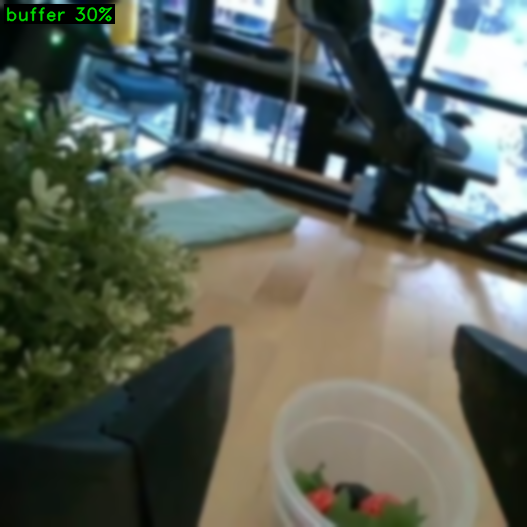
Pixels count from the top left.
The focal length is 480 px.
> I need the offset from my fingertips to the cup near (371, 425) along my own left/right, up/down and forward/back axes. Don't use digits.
right: thirty-two millimetres; down: one hundred thirty-three millimetres; forward: one hundred forty-three millimetres
